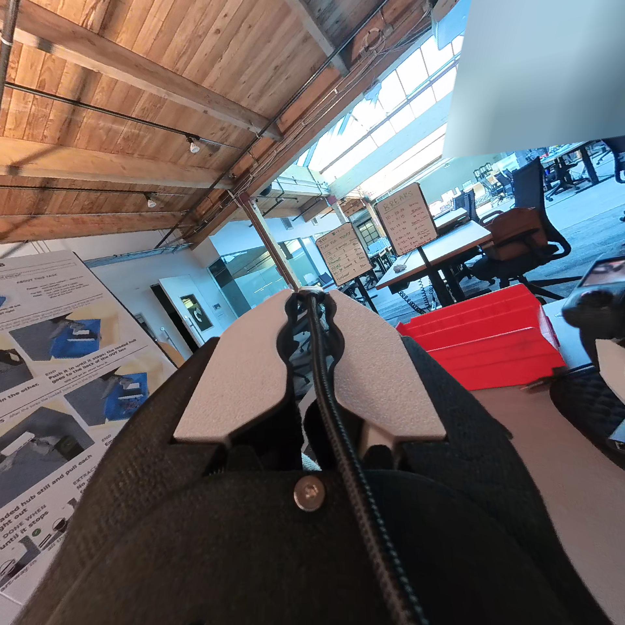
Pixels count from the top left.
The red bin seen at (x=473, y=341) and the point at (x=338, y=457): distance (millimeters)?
451
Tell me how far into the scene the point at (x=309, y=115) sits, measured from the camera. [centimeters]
389.0
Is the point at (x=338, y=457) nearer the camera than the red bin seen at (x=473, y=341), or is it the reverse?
point at (x=338, y=457)
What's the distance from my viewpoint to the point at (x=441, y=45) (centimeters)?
298.6
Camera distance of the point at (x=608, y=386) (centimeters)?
30.4
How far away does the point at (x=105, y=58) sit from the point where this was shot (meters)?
1.988
